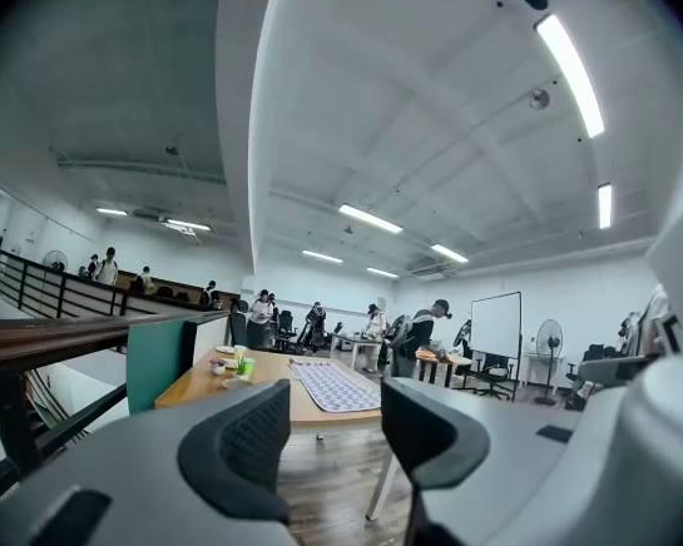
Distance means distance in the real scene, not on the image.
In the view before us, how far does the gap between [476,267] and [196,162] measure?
7.875 m

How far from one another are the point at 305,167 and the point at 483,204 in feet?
12.388

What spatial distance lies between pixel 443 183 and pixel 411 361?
3.226m

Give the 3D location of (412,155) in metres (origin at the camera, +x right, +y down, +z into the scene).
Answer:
(1.182, -1.969, 2.816)

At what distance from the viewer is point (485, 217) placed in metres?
3.838

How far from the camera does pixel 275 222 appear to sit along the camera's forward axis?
5.465 meters

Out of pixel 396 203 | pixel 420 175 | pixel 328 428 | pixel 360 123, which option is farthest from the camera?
pixel 396 203

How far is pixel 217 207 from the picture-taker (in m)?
4.586

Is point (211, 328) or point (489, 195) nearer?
point (211, 328)

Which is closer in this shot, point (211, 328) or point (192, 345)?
point (192, 345)

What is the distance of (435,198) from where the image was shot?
3.700 metres

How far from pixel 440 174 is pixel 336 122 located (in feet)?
6.584

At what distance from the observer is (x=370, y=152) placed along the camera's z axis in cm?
288.6

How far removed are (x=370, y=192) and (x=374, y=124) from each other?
1553 mm

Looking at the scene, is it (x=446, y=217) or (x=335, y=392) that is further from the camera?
(x=446, y=217)

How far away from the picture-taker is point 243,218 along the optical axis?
2207 millimetres

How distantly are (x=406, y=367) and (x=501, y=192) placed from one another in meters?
3.801

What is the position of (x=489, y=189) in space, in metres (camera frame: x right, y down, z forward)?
(2.896, -1.699, 3.062)

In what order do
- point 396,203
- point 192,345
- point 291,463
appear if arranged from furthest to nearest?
1. point 396,203
2. point 291,463
3. point 192,345

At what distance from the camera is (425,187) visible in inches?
135.79

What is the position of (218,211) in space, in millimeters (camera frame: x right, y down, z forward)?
(-3489, -1843, 4757)

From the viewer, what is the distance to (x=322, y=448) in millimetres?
1216

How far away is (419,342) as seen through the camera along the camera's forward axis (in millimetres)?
2244
